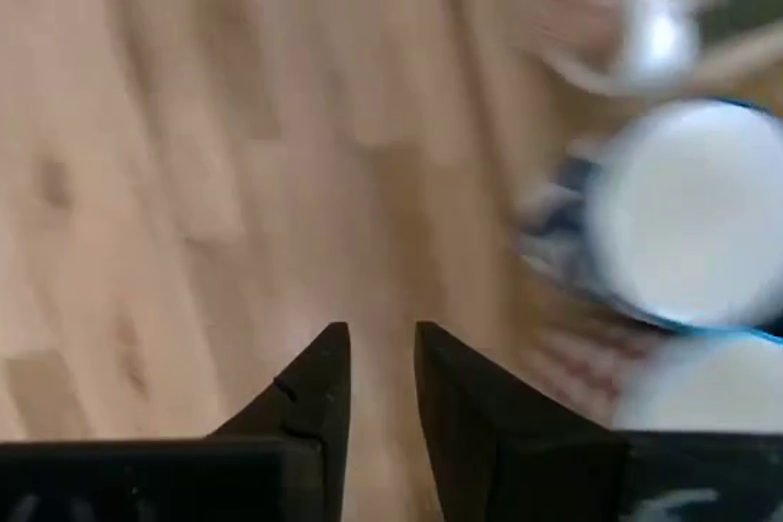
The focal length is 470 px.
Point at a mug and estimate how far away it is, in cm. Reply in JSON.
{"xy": [660, 226], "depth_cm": 16.8}
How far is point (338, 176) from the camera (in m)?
0.309
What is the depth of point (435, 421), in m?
0.088
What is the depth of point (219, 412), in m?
0.320
